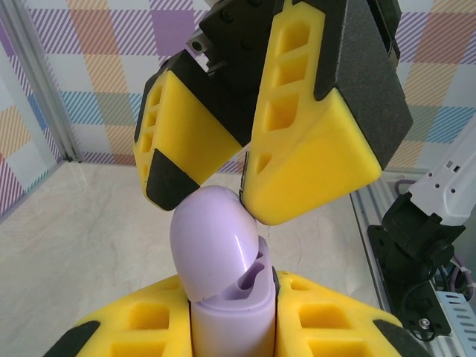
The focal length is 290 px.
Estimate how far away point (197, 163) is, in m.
0.14
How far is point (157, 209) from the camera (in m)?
0.61
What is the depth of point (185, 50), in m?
0.14
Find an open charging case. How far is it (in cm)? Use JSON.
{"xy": [223, 268], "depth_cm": 6.3}
